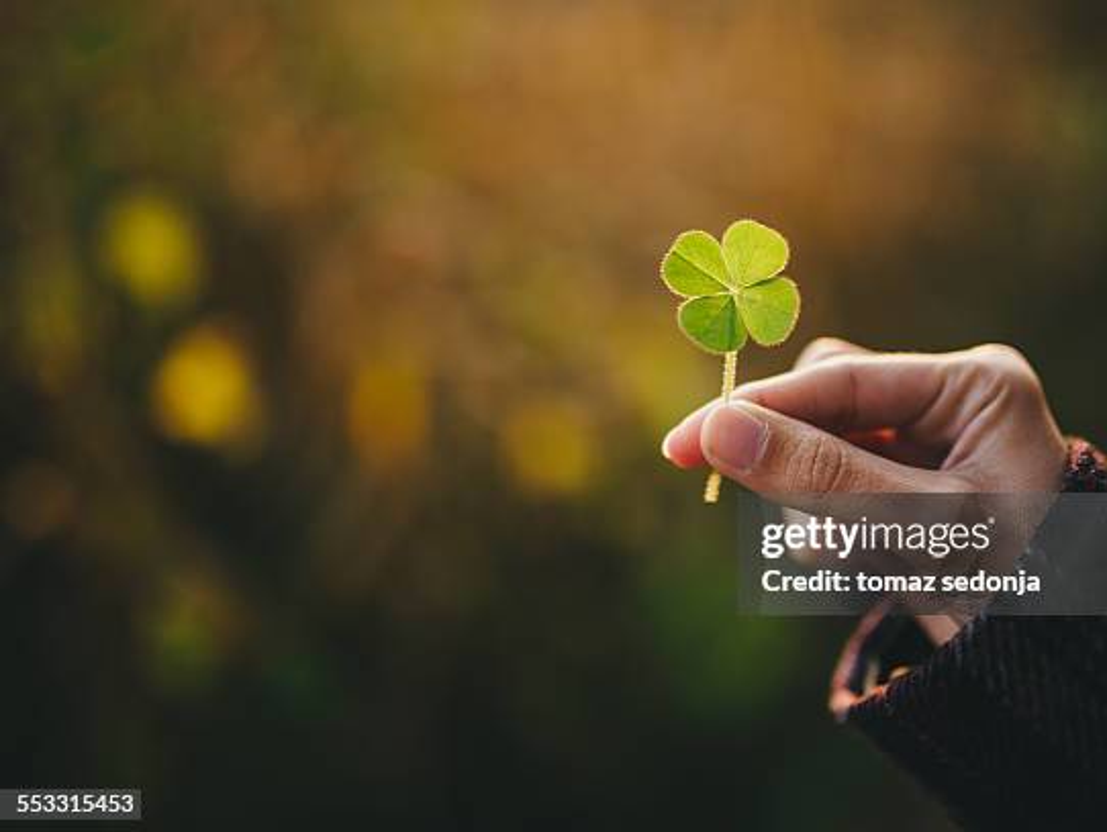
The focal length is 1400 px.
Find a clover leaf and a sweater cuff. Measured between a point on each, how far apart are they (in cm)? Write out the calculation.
Clover leaf: pixel (732, 297), depth ≈ 35.4 cm
Sweater cuff: pixel (899, 630), depth ≈ 39.3 cm
Offset across the image ≈ 10.3 cm
Depth offset = 39.3 − 35.4 = 3.9 cm
Distance = √(offset across the image² + depth offset²) = √(10.3² + 3.9²) = 11.0 cm
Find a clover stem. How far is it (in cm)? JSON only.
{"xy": [726, 391], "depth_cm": 34.3}
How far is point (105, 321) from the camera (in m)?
0.530
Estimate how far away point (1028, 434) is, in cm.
36.4
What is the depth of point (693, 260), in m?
0.350
